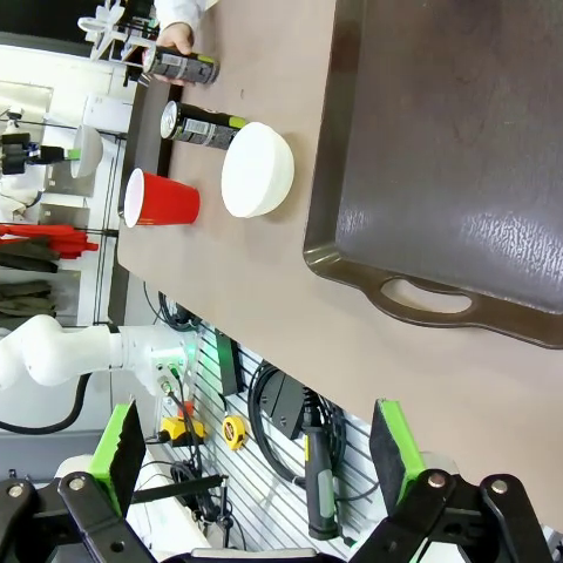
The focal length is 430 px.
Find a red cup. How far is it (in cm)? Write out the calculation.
Location: (157, 199)
Endpoints: (161, 177), (161, 224)
Apparent size = 224 - 177 = 47 px
Real size ≈ 7.7 cm
Distance = focal length * real size / apparent size = 430 * 7.7 / 47 = 70.4 cm
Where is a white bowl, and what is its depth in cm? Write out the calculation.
Location: (259, 161)
Endpoints: (250, 217), (265, 126)
Apparent size = sqrt((265 - 250)^2 + (217 - 126)^2) = 92 px
Real size ≈ 10.5 cm
Distance = focal length * real size / apparent size = 430 * 10.5 / 92 = 49.1 cm
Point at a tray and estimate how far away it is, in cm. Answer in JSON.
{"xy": [465, 176], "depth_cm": 29.2}
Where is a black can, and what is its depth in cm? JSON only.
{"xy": [189, 123], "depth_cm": 52.7}
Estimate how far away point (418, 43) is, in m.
0.320
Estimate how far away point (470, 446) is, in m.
0.280
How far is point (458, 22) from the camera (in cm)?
28.1
